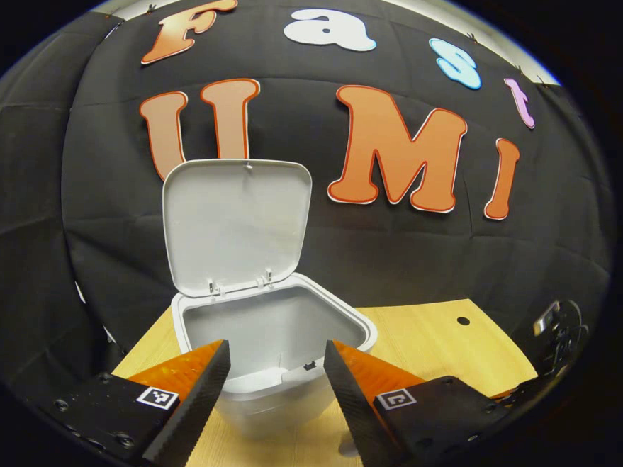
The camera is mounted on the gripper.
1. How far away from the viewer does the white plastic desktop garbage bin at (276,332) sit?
roughly 44.6 centimeters
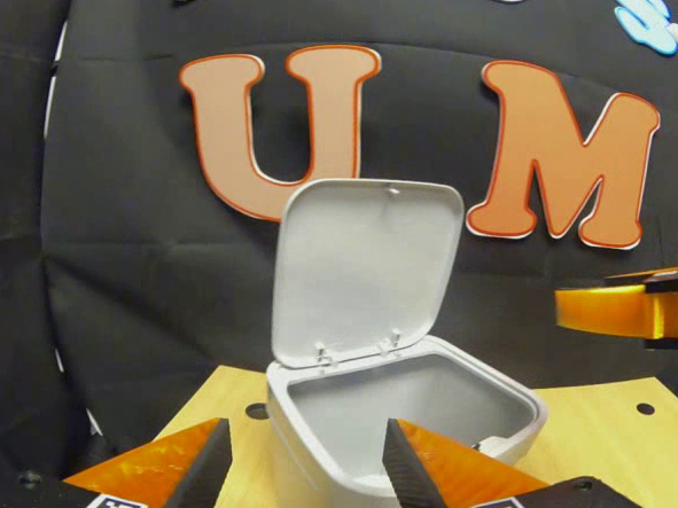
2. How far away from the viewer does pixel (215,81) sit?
roughly 53.3 centimeters
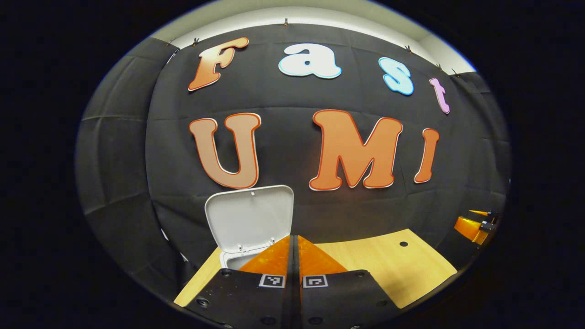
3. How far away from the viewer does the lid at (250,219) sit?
roughly 33.3 centimeters
